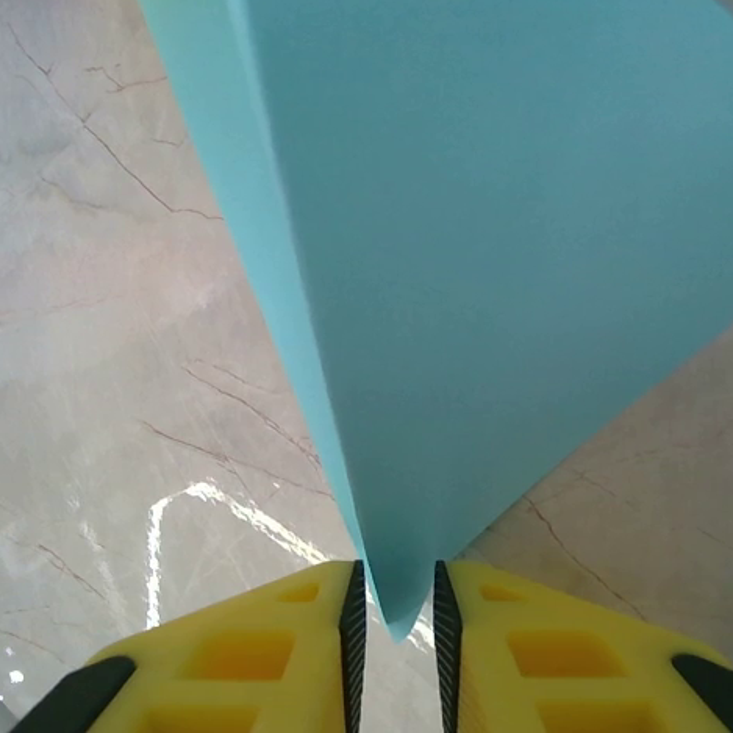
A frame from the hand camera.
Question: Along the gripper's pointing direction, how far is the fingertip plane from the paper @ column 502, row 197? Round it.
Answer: 1 centimeter

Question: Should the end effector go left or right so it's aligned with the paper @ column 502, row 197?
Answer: right

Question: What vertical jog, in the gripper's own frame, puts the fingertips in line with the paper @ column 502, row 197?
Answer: 0.057 m up

